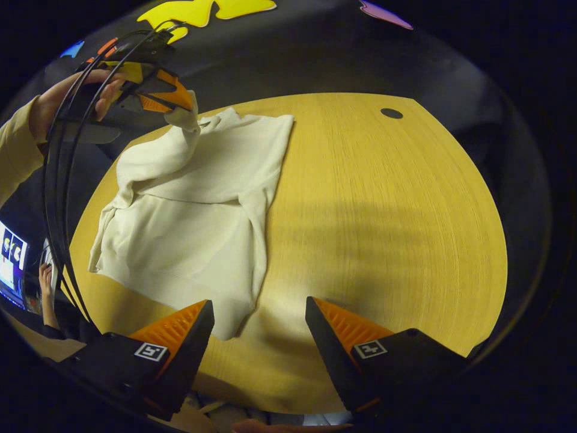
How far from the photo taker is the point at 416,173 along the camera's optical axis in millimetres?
251

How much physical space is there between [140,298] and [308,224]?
11.59 inches

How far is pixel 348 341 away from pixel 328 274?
0.399ft

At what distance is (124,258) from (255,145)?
1.154 feet

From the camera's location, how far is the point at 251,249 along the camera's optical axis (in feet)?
0.71

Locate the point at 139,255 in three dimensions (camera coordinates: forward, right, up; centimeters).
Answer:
(24.2, -24.5, -7.3)

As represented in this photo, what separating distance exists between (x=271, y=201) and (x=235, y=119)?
312 millimetres

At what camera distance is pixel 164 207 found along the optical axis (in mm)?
299

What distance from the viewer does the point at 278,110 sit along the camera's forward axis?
0.42 metres

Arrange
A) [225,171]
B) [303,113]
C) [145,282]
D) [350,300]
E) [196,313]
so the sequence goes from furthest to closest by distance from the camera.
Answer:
[303,113] > [225,171] > [145,282] > [350,300] > [196,313]

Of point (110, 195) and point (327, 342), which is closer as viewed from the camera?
point (327, 342)

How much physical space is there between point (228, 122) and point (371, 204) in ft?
1.29

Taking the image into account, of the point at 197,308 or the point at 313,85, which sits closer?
the point at 197,308

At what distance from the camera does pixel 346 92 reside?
43.2 cm

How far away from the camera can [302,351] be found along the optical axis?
15.7cm

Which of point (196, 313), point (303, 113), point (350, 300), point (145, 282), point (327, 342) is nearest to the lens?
point (327, 342)

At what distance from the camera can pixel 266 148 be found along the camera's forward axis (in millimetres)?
315

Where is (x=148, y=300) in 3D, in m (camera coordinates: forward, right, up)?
(0.212, -0.211, -0.149)

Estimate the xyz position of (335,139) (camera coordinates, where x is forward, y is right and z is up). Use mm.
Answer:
(317, 90, 157)

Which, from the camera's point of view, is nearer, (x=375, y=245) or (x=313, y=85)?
(x=375, y=245)

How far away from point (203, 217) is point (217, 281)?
11.6 centimetres

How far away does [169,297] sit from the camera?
208mm

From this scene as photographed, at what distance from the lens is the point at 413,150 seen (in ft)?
0.91
